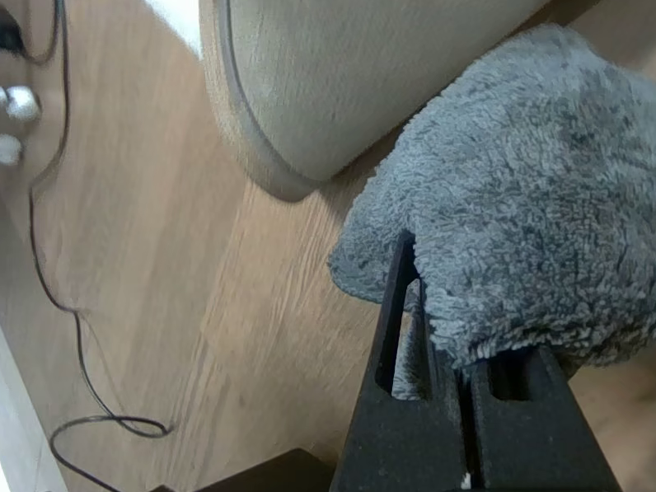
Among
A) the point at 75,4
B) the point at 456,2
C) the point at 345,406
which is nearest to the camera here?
the point at 456,2

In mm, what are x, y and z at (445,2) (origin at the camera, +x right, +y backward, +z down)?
(55, -239, -112)

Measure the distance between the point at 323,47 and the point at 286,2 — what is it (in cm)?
2.8

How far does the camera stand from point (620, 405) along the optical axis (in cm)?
28.9

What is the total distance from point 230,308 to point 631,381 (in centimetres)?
39.5

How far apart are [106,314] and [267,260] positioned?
1.494 ft

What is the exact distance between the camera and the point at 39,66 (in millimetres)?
950

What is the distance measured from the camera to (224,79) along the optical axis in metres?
0.32

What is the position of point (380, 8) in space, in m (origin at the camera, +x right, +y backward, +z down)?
(0.025, -0.250, -0.112)

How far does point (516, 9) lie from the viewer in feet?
0.80

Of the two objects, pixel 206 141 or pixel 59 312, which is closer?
pixel 206 141

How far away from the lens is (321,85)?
11.37 inches

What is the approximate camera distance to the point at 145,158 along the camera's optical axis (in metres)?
0.68

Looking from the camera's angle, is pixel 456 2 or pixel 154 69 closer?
pixel 456 2

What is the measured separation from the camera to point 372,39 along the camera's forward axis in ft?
0.86

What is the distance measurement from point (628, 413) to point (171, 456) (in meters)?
0.62

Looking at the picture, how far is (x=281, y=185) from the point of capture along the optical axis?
356 mm

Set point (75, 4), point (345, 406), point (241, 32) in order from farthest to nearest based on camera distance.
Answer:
point (75, 4) > point (345, 406) > point (241, 32)

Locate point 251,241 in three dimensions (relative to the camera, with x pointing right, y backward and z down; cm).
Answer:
(-7.0, -51.9, -0.4)

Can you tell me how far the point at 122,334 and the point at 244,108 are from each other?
594mm

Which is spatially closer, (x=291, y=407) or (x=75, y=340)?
(x=291, y=407)

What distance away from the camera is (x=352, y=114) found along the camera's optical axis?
299 millimetres

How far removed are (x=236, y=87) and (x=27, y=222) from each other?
3.227 ft
